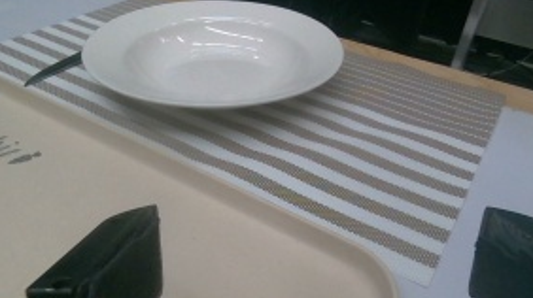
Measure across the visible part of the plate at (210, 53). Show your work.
Actual size ≈ 20.7 cm
Opposite edges: (84, 53), (343, 53)
Apparent size = 343 - 84 = 259 px
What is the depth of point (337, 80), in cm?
38.0
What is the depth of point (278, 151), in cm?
29.5
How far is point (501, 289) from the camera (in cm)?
8.4
